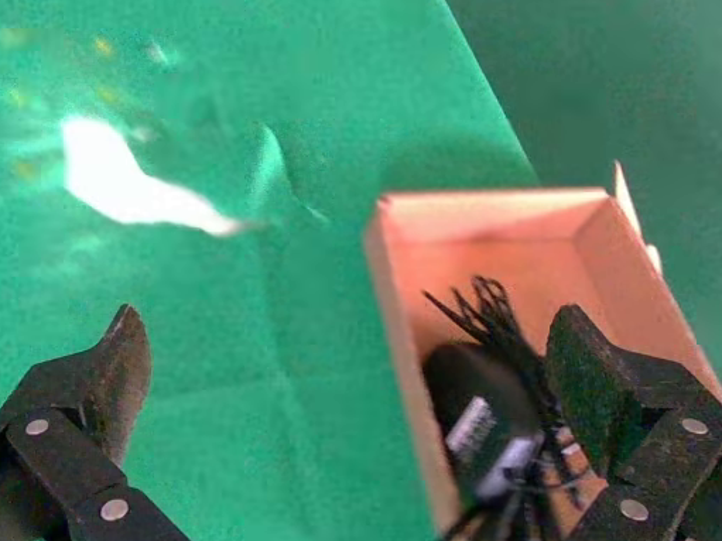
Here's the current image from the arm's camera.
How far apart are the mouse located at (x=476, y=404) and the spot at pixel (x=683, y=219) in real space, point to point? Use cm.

125.4 cm.

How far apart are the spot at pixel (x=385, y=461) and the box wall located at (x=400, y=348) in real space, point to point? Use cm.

6.8 cm.

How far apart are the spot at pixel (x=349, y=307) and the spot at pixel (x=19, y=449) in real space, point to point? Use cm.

32.8 cm.

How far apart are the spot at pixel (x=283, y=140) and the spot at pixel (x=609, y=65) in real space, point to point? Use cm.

125.6 cm.

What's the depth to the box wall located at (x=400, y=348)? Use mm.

381 mm.

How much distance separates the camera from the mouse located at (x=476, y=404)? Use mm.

339 mm.

